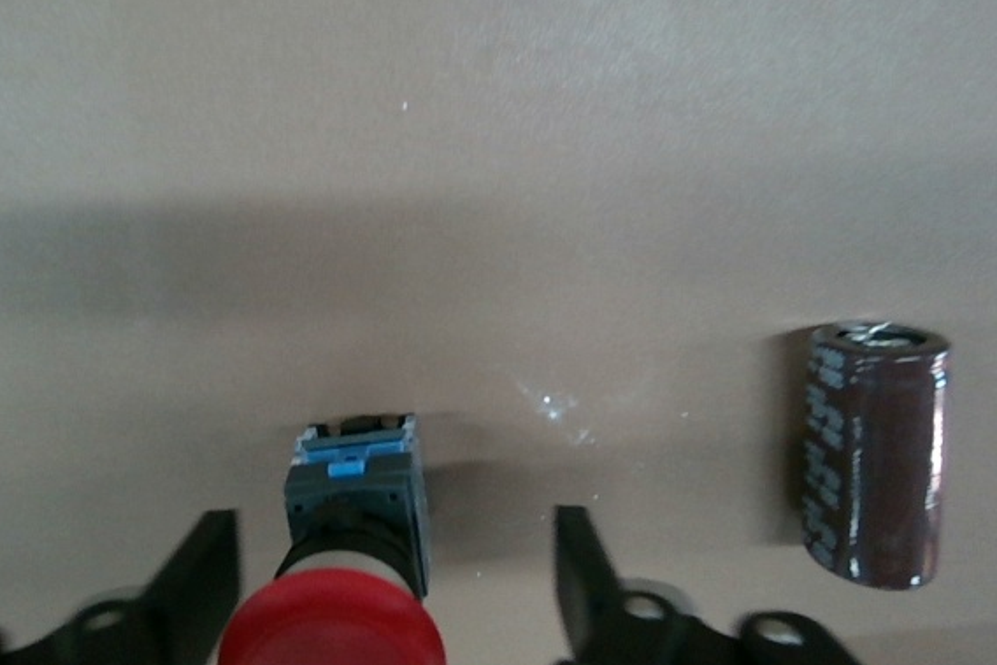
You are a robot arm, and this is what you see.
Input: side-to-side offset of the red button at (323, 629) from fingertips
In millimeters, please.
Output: 8 millimeters to the left
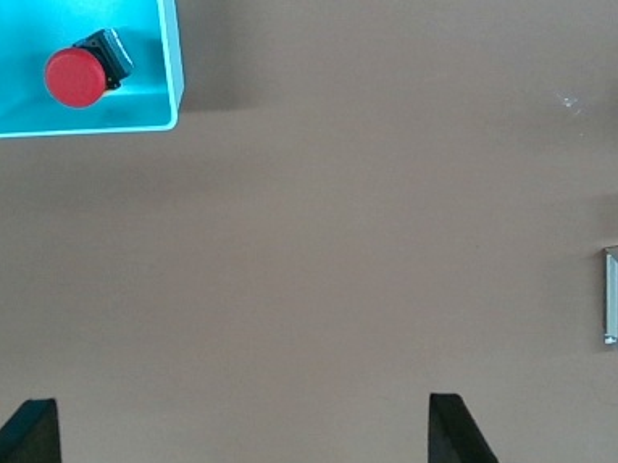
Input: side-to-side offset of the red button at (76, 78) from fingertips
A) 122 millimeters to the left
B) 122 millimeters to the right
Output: A)
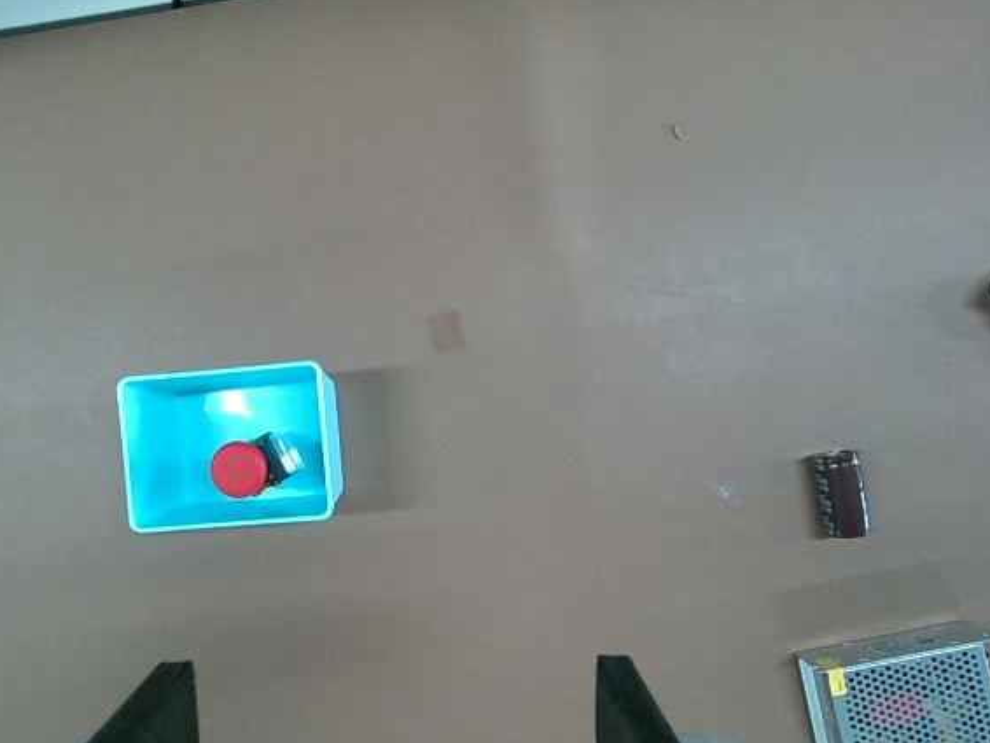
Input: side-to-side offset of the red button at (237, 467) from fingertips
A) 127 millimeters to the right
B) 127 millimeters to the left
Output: B)
